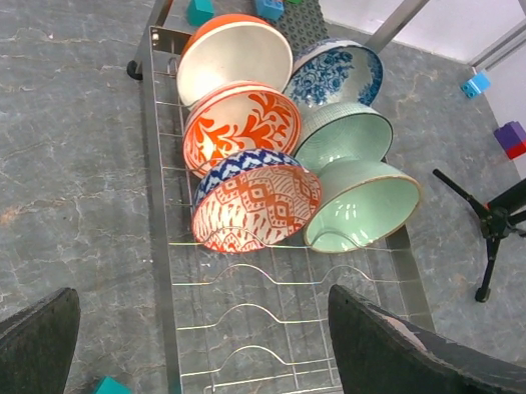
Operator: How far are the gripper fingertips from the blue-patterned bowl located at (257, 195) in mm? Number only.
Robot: 276
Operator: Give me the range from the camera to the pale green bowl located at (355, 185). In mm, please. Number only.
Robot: 379
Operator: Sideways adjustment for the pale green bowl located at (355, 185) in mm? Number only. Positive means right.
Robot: 133
